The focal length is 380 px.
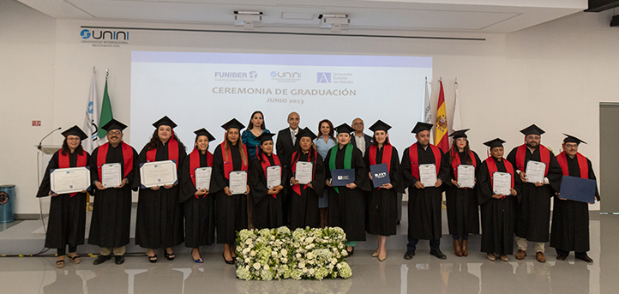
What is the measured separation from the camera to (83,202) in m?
4.45

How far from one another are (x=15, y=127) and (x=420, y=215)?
22.4 feet

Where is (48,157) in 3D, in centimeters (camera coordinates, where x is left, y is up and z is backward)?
(459, -18, -662)

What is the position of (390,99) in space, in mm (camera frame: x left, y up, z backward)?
(-1495, 886, -6957)

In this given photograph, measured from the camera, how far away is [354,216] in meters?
4.66

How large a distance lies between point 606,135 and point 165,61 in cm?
867

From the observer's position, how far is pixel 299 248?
13.0ft

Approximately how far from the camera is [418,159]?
4.71 metres

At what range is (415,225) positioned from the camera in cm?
473

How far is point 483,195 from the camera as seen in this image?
15.3 ft

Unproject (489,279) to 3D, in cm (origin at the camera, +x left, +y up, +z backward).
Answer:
(-196, -144, -410)

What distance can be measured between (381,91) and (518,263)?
360cm

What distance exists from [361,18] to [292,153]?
9.48 ft

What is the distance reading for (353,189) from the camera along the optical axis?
15.3 ft

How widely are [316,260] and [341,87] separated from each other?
12.3 feet

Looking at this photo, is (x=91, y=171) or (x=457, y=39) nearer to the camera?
(x=91, y=171)

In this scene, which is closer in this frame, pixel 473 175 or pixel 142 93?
pixel 473 175

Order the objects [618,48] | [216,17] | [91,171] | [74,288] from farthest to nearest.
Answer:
[618,48], [216,17], [91,171], [74,288]

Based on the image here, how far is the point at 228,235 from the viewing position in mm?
4457

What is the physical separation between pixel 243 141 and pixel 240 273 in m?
1.69

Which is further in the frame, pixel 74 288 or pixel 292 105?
pixel 292 105

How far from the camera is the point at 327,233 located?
411 cm

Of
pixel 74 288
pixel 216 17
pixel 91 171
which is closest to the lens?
pixel 74 288
